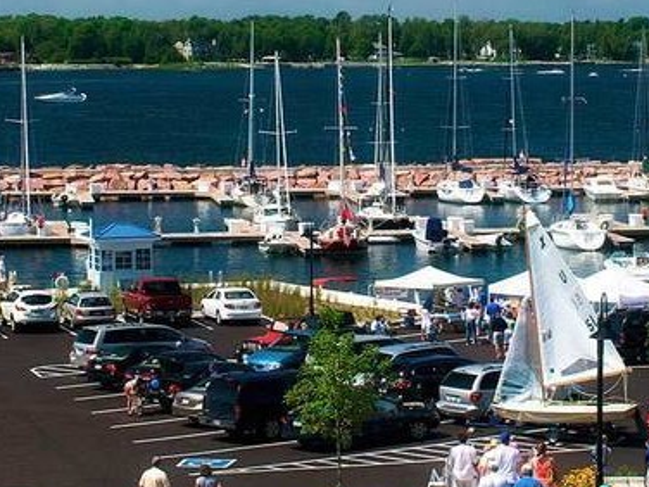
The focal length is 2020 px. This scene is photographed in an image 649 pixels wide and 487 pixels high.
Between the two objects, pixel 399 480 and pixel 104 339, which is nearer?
pixel 399 480

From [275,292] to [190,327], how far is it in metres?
6.88

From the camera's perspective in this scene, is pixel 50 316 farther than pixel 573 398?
Yes

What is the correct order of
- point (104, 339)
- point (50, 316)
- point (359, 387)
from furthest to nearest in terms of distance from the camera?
point (50, 316) → point (104, 339) → point (359, 387)

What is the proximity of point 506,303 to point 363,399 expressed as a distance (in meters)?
25.9

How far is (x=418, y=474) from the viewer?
35056mm

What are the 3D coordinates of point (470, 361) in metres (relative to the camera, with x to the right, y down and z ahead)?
(3.23, 2.62, 44.62)

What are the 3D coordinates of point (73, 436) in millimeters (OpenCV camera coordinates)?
(-4968, 3811, 40269)

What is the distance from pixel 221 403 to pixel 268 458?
2493 mm

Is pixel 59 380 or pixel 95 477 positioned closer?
pixel 95 477

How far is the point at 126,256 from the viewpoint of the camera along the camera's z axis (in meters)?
66.6

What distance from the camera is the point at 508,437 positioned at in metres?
30.6

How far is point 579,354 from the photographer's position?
39080 millimetres

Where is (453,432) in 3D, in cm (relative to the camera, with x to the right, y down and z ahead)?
(255, 374, 3996)

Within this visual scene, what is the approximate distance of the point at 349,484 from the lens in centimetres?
3407

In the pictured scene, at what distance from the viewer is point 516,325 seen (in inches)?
1545

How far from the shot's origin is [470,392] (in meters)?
41.2

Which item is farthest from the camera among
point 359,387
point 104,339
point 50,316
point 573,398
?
point 50,316

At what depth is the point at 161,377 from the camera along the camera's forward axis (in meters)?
43.1

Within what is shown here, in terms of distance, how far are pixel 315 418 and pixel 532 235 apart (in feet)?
25.9

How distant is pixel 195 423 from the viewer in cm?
4149

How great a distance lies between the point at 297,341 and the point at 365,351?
42.1 feet

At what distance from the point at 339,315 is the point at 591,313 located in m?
9.53
